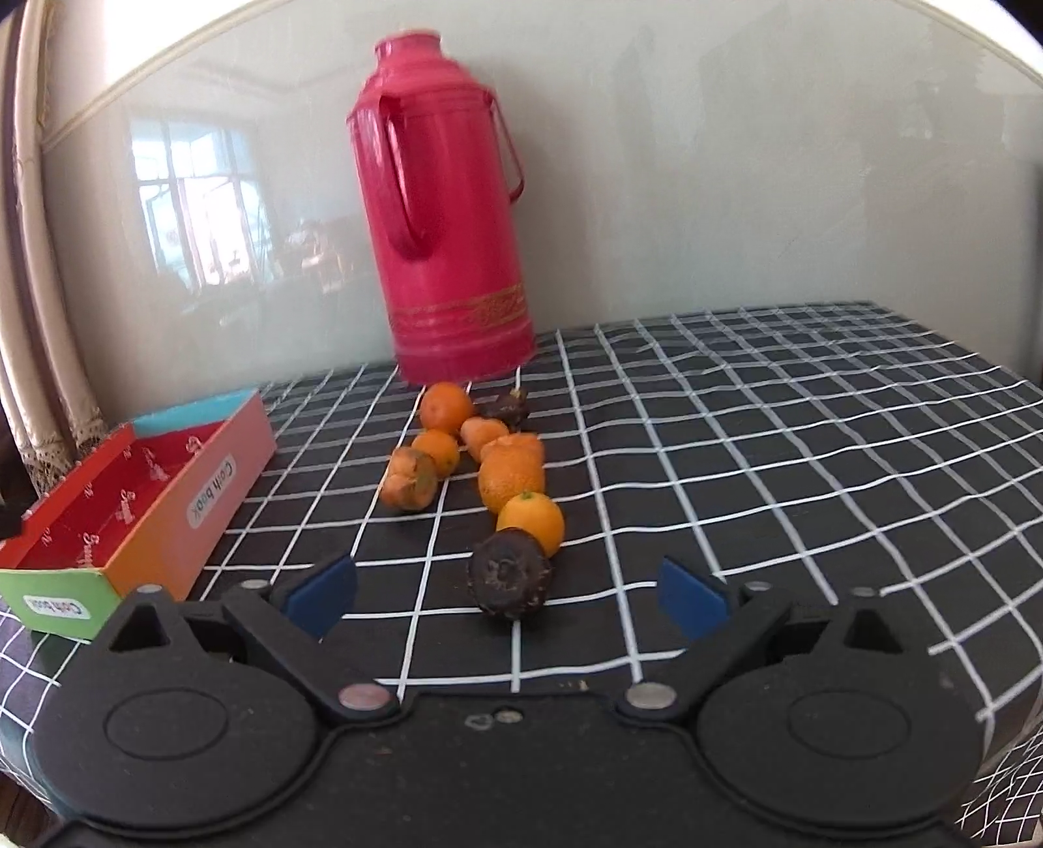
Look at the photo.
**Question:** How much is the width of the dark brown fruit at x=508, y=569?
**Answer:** 34 mm

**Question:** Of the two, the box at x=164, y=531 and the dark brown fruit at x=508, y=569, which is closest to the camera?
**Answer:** the dark brown fruit

